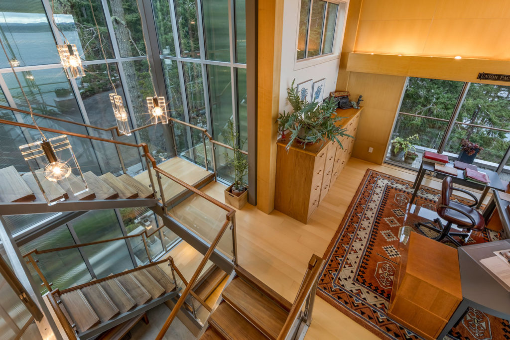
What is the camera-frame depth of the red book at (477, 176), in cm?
388.3
